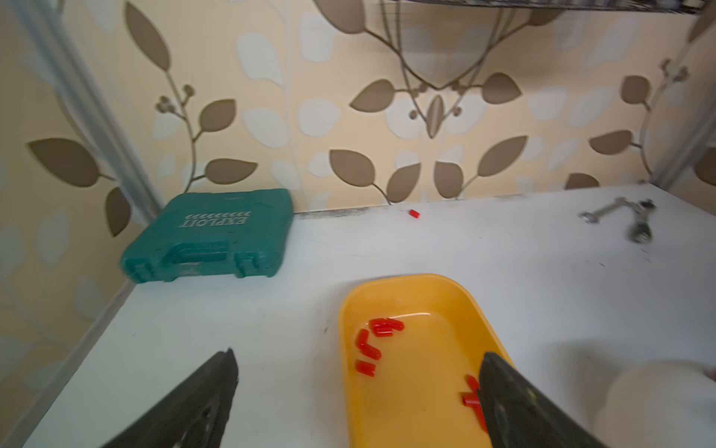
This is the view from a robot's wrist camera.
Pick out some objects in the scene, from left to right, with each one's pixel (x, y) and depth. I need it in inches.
green tool case: [241, 234]; 16.4 in
small red plastic piece: [363, 335]; 12.9 in
small red plastic piece: [366, 368]; 11.7 in
small red plastic piece: [368, 350]; 12.3 in
yellow plastic tray: [410, 397]; 10.9 in
small red plastic piece: [468, 399]; 10.7 in
metal wrench: [593, 217]; 19.8 in

